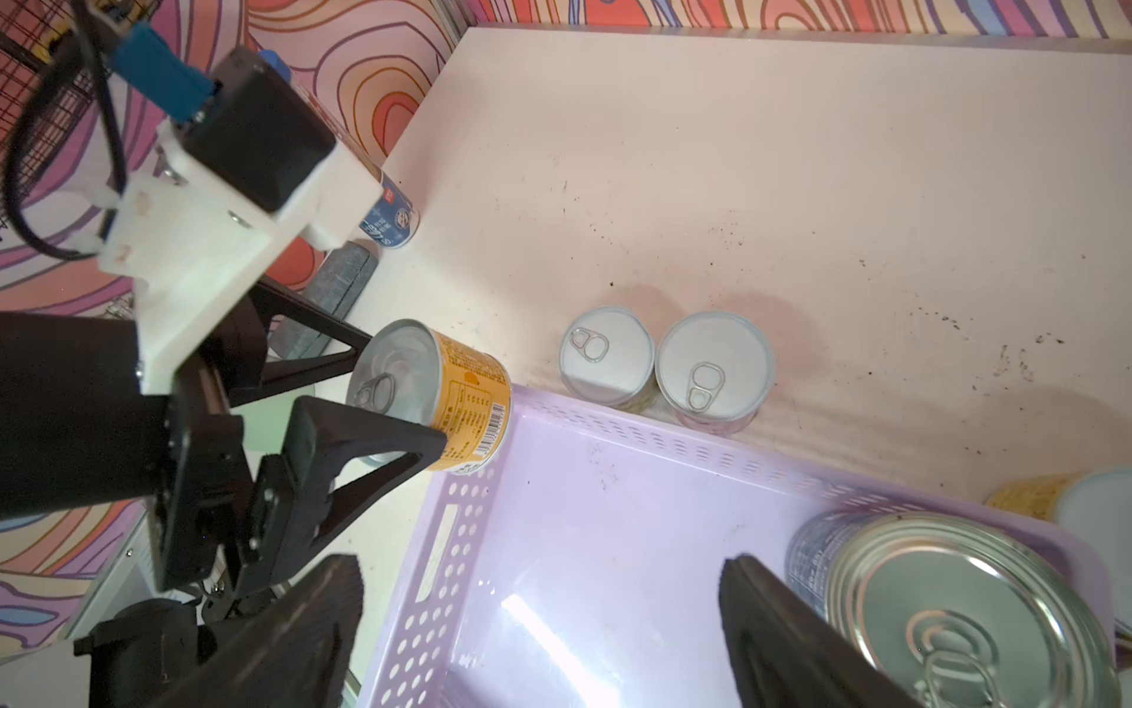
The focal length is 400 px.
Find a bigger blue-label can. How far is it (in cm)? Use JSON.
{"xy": [391, 219], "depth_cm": 48.8}
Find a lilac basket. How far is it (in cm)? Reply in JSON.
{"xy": [563, 608], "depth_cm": 31.3}
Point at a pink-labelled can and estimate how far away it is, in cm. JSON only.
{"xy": [713, 355], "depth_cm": 27.6}
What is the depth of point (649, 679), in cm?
27.9
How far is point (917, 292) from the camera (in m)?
0.30
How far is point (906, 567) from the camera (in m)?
0.17
